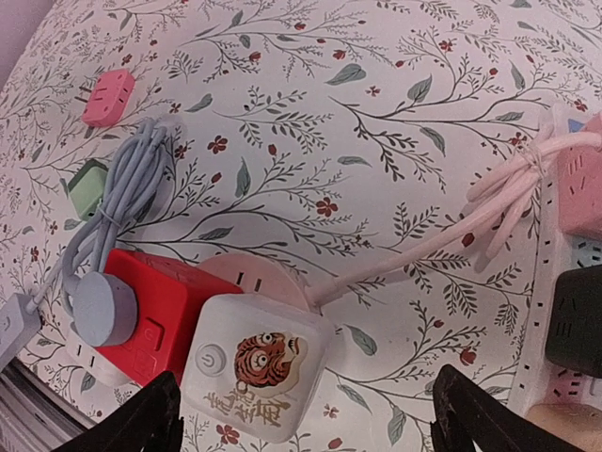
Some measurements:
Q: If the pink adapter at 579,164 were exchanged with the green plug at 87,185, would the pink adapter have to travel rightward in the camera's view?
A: no
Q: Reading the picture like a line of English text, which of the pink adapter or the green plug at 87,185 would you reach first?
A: the green plug
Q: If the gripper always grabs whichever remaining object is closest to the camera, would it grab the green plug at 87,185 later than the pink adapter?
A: yes
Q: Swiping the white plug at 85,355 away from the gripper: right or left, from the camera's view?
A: left
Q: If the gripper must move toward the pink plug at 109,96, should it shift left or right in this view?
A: left
